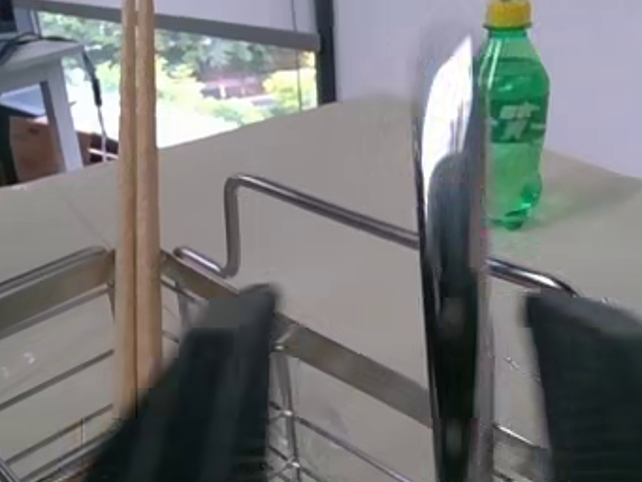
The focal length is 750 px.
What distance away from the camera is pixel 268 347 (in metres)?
0.08

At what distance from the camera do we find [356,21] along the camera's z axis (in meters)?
1.10

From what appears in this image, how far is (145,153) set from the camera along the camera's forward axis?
9.13 inches

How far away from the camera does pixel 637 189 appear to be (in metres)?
0.60

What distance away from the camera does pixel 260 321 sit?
8.2 cm

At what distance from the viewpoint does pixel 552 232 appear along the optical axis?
1.784 ft

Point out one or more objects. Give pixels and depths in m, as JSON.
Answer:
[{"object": "metal spoon", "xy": [454, 381], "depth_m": 0.081}]

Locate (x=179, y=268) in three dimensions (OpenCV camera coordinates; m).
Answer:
(-0.042, 0.008, 0.217)

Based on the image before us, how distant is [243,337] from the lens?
0.08m

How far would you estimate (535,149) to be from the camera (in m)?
0.57
